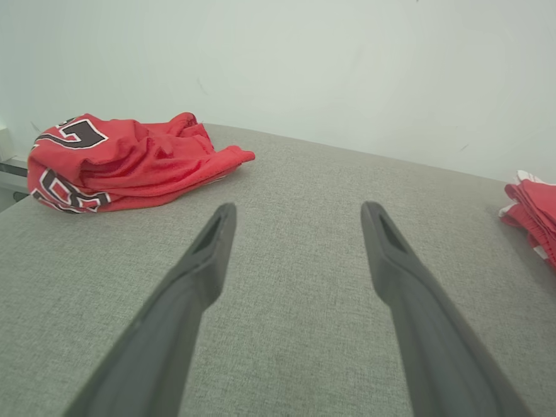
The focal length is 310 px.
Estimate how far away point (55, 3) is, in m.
0.63
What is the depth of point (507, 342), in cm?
22.1
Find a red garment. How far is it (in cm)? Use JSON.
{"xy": [119, 164], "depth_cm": 27.5}
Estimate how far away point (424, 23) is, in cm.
54.9
